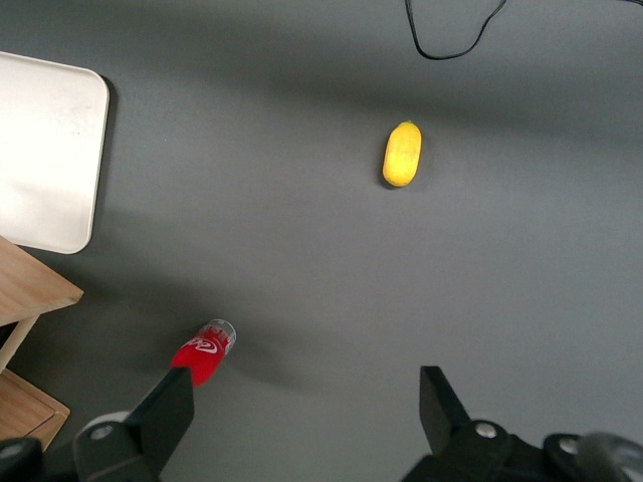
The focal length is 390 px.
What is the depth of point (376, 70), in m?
0.551
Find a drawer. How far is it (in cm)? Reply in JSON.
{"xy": [41, 286], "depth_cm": 40.8}
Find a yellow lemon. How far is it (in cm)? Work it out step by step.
Pixel: (402, 154)
Edge pixels: (396, 187), (409, 121)
Apparent span = √((409 - 396)² + (187 - 121)²) = 67 px
Actual span ≈ 9.1 cm
Distance = focal length × actual span / apparent span = 390 × 9.1 / 67 = 53.0 cm
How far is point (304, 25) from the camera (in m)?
0.545
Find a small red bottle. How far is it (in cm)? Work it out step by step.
Pixel: (201, 357)
Edge pixels: (192, 338), (220, 362)
Apparent span = √((220 - 192)² + (362 - 338)²) = 37 px
Actual span ≈ 4.8 cm
Distance = focal length × actual span / apparent span = 390 × 4.8 / 37 = 50.6 cm
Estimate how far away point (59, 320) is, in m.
0.593
